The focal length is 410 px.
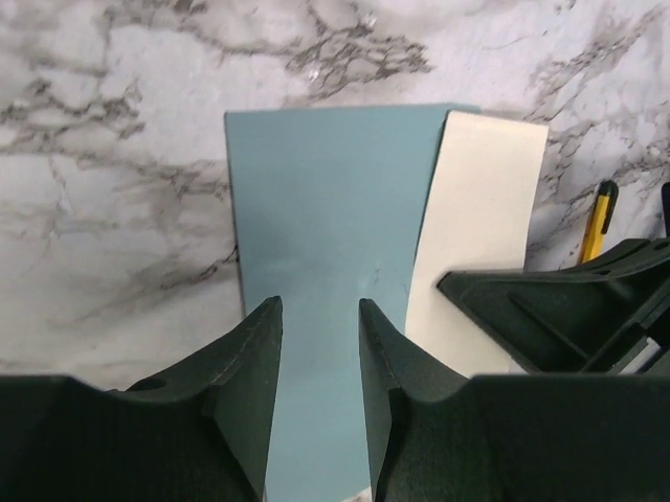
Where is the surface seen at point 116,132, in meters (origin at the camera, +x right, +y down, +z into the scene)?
(-0.069, -0.039, 0.127)

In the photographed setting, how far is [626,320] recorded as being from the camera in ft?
0.66

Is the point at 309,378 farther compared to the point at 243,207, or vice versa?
the point at 309,378

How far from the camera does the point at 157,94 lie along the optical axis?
0.13 meters

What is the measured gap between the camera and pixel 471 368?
0.861 ft

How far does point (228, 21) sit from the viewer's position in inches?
5.23

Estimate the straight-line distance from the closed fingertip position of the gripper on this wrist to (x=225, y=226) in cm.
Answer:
4.8

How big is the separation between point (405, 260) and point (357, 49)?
104mm

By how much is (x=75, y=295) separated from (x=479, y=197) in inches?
7.46

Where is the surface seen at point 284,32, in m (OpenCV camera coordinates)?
(-0.019, -0.079, 0.143)

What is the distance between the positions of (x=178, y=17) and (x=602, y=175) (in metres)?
0.29

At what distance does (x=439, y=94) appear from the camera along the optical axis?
189 mm

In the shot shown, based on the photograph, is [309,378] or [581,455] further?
[309,378]

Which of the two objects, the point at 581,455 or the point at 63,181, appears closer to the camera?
the point at 581,455

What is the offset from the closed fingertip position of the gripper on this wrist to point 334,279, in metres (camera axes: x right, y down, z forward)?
(0.005, -0.008, 0.044)

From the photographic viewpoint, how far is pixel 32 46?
0.11 meters

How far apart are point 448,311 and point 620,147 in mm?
188

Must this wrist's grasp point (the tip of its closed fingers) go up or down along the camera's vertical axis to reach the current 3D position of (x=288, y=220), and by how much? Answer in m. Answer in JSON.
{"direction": "up", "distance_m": 0.034}

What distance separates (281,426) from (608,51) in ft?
0.95

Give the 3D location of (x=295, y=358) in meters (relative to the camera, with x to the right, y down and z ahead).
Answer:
(-0.021, 0.049, 0.196)

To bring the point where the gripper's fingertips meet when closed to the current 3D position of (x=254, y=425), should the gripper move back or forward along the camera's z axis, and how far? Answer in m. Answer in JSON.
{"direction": "back", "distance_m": 0.046}

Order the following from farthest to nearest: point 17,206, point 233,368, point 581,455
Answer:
point 17,206, point 233,368, point 581,455

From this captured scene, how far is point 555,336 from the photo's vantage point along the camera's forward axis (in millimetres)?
212

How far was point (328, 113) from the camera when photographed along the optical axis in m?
0.16

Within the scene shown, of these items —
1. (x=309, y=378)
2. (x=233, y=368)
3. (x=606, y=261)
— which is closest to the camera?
(x=233, y=368)

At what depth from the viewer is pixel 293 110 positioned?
0.508 feet

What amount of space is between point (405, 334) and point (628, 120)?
0.23 m
